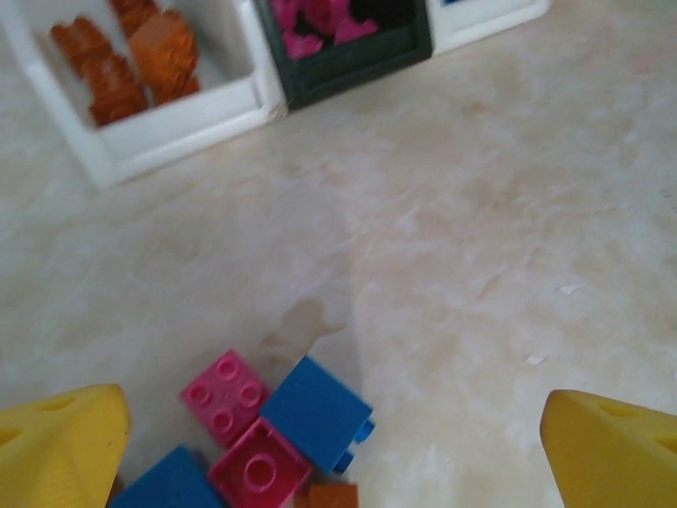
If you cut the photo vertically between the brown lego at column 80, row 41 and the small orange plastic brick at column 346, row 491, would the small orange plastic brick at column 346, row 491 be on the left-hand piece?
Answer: no
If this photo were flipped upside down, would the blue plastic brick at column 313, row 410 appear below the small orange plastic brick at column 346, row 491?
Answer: yes
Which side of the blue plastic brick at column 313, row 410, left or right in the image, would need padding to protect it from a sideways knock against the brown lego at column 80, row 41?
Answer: left
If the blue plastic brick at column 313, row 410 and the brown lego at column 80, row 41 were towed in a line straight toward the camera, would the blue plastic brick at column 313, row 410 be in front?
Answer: yes
